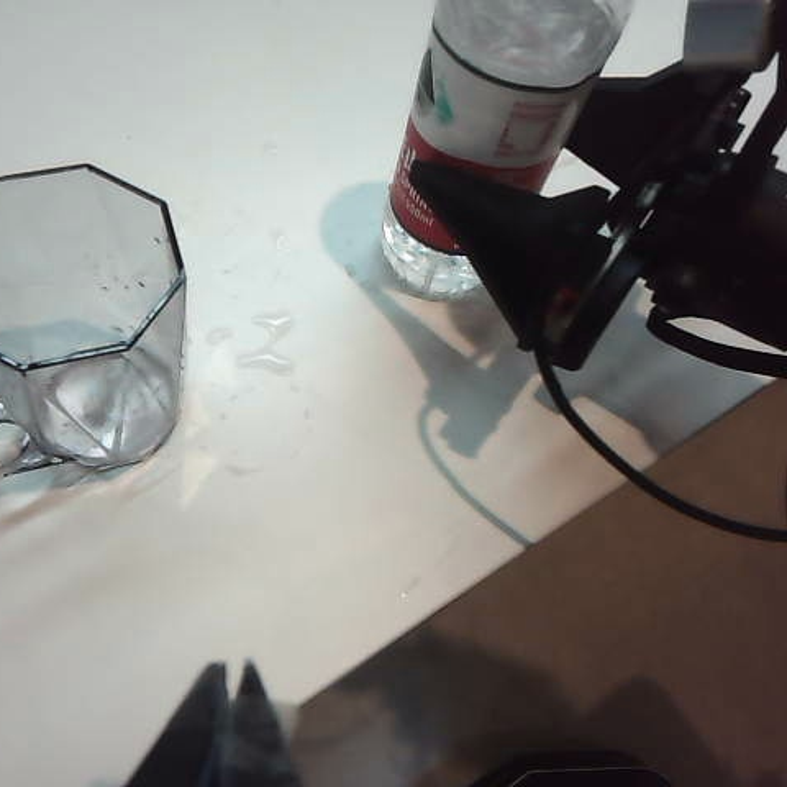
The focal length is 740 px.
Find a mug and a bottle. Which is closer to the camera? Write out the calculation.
Mug: pixel (45, 302), depth: about 31.0 cm
Bottle: pixel (510, 66), depth: about 25.0 cm
Compare the depths: 25.0 < 31.0
Answer: bottle
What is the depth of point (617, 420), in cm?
34.4
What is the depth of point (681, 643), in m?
1.065
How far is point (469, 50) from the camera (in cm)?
24.8
